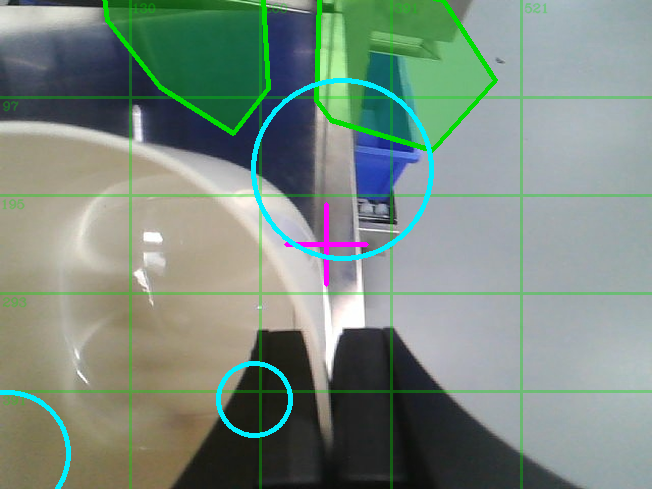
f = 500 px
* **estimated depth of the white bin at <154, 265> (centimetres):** 17.8
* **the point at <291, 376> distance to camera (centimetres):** 9.2
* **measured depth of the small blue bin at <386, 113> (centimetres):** 122.9
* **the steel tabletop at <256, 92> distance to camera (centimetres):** 52.9
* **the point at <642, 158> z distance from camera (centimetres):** 153.1
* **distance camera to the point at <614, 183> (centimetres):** 146.3
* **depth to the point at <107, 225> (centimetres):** 16.8
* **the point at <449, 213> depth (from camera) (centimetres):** 136.4
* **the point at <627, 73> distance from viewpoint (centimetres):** 179.9
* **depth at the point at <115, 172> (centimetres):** 15.0
